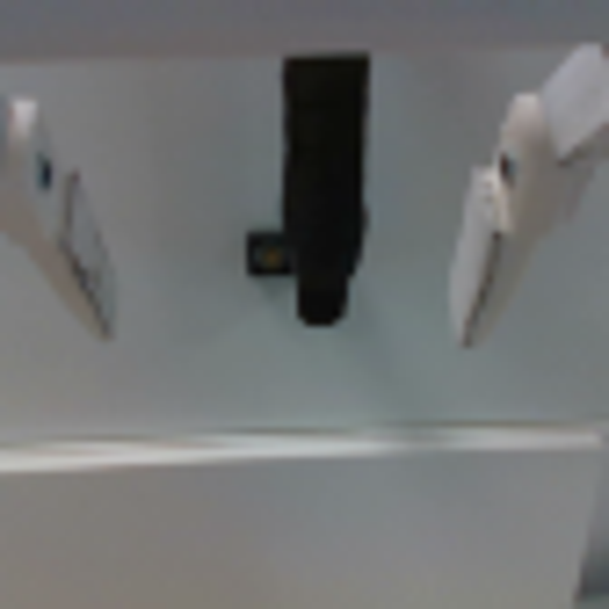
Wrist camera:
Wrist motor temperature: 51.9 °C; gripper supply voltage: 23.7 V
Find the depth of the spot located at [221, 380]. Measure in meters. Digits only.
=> 0.378
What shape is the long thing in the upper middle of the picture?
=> It is a long, narrow bar with a rounded lower end.
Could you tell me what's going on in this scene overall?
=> Two gripper fingers reach in from the left and right sides, over a plain, pale surface. A long object extends down from the top between them, with a small squarish piece beside it. A light strip or edge runs across the lower part of the blurry picture.
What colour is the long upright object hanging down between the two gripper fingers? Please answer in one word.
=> Black
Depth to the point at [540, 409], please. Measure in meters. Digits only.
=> 0.400
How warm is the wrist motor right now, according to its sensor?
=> 51.9 °C
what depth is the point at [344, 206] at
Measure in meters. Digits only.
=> 0.269
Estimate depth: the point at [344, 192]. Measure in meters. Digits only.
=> 0.267
